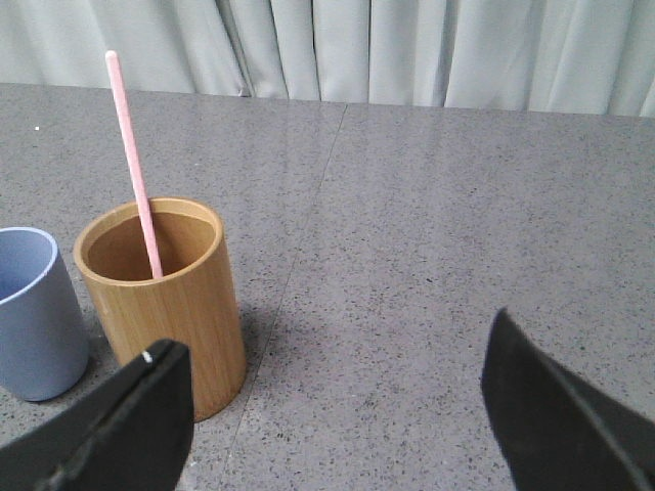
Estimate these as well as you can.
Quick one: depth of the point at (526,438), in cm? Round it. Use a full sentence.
Seen from the camera, the point at (526,438) lies at a depth of 9 cm.

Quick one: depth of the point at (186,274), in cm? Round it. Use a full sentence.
Seen from the camera, the point at (186,274) lies at a depth of 27 cm.

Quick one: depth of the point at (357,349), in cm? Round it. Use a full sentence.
Seen from the camera, the point at (357,349) lies at a depth of 39 cm.

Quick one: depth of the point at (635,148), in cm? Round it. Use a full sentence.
Seen from the camera, the point at (635,148) lies at a depth of 61 cm.

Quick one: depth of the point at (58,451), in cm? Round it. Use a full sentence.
Seen from the camera, the point at (58,451) lies at a depth of 7 cm.

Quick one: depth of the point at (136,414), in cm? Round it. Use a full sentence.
Seen from the camera, the point at (136,414) lies at a depth of 9 cm.

